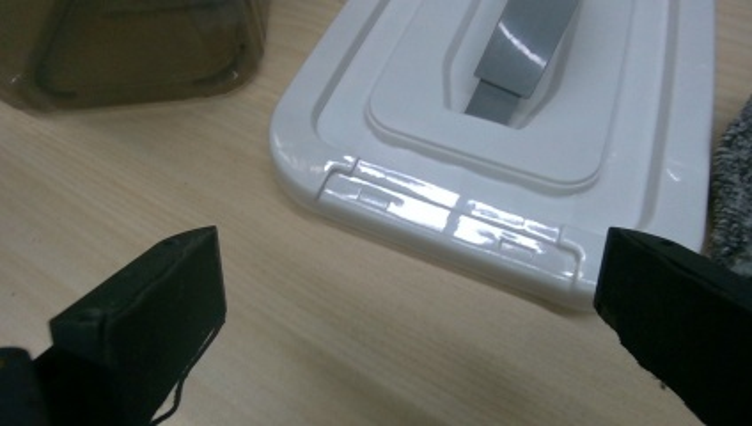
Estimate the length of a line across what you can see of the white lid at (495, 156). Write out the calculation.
Actual size ≈ 16.7 cm
Endpoints: (274, 156), (708, 156)
Size in pixels = 708 - 274 = 434 px
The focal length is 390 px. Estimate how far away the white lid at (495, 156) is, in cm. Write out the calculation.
Depth = focal length · actual size / size in pixels = 390 · 16.7 / 434 = 15.0 cm
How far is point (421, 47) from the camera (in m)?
0.18
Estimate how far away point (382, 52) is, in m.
0.18
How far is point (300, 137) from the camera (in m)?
0.16
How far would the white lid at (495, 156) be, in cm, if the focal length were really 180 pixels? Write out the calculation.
Depth = focal length · actual size / size in pixels = 180 · 16.7 / 434 = 6.9 cm
